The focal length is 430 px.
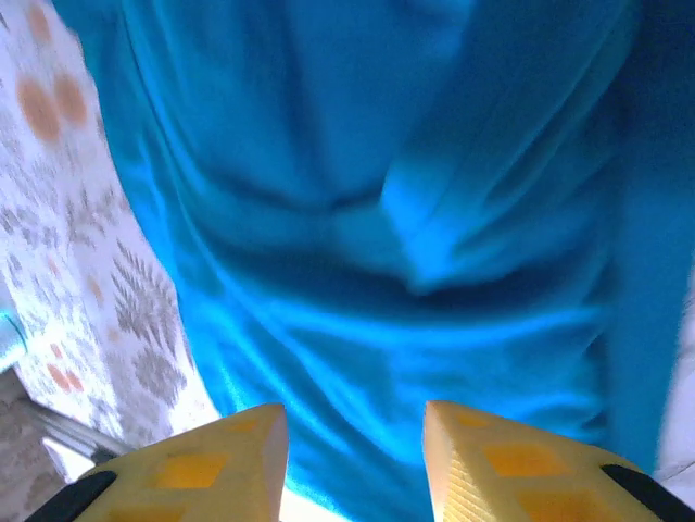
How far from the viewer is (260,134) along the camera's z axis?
16.1 centimetres

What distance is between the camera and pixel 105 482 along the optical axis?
2.40 inches

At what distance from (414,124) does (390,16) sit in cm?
3.3

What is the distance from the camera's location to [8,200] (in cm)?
34.2

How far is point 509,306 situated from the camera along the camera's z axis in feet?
0.446

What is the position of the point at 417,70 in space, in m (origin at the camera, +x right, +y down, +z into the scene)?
(0.021, -0.059, 0.132)

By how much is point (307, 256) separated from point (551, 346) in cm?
9.2

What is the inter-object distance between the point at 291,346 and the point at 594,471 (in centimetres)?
13.7

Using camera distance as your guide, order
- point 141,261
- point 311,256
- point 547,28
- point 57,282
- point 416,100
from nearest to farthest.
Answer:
point 547,28 < point 416,100 < point 311,256 < point 141,261 < point 57,282

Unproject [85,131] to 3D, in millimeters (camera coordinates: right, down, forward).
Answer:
(-156, -76, 246)

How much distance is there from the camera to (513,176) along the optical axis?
12.4 centimetres

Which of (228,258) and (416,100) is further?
(228,258)

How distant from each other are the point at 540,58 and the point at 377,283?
8.6 centimetres

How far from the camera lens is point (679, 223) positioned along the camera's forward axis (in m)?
0.114

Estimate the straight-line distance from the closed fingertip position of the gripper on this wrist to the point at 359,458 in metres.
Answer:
0.140

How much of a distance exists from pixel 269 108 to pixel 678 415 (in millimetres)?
177

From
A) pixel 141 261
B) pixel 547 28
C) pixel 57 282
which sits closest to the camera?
pixel 547 28

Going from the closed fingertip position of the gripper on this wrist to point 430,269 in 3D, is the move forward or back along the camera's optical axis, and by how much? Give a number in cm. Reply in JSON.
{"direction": "forward", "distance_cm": 5.0}

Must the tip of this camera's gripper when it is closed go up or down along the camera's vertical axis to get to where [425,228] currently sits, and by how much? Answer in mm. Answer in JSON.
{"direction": "up", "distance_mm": 46}

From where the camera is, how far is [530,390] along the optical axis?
14.9 centimetres

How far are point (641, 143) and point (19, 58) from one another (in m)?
0.319

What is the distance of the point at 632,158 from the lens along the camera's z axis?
113 mm

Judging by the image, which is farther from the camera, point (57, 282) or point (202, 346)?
point (57, 282)

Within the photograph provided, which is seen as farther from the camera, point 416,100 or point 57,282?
point 57,282

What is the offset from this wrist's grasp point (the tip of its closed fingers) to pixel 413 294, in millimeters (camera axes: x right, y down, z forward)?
(21, -24, 57)

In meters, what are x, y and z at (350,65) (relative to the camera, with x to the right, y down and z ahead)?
(0.000, -0.065, 0.141)

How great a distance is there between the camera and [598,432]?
0.147 metres
